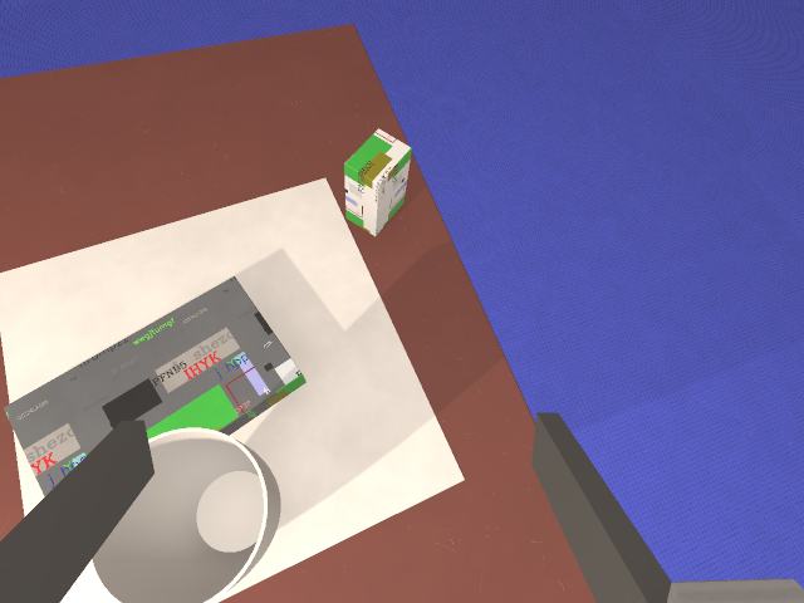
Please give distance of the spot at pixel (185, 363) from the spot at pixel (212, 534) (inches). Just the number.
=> 5.6
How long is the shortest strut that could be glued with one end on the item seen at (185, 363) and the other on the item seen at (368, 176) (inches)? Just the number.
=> 5.4
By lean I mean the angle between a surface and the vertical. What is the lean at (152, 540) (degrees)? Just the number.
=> 7
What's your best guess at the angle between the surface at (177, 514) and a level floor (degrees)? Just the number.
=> 77
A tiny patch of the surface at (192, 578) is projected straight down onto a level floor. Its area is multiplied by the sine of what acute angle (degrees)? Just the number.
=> 8
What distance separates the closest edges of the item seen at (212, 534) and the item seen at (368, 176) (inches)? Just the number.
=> 9.7
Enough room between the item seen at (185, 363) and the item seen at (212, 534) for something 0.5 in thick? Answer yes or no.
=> Yes.
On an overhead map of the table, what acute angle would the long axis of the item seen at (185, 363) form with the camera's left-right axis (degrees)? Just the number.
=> 38
